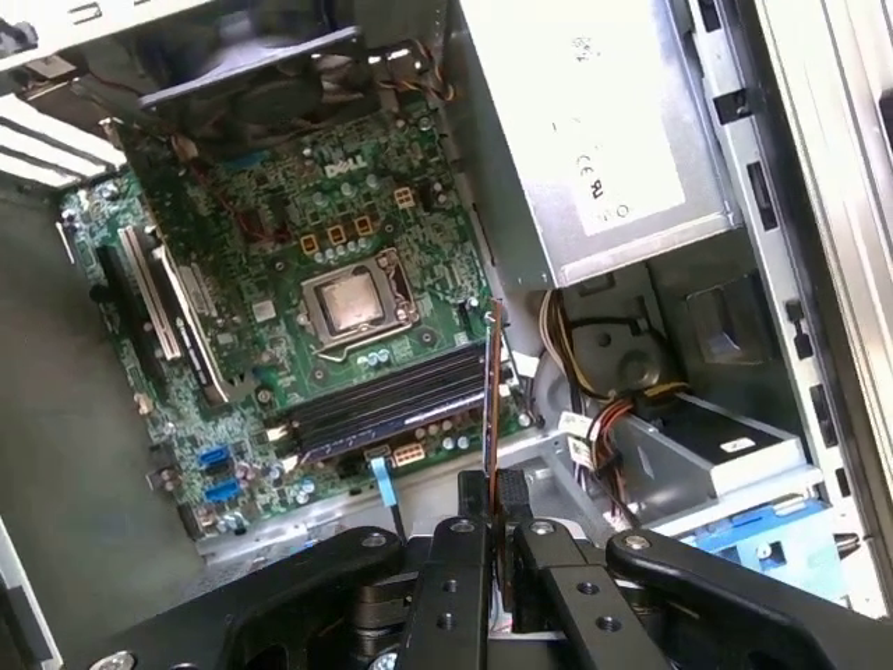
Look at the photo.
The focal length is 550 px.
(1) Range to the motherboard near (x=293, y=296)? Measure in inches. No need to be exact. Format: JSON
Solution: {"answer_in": 14}
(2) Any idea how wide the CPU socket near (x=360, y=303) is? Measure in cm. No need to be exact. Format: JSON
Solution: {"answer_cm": 5}
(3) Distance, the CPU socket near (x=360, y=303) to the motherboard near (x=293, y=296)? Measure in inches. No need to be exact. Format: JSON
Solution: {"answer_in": 2}
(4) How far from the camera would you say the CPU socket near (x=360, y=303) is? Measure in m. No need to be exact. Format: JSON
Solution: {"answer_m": 0.36}
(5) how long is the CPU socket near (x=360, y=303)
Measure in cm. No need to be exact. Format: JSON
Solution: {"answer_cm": 7}
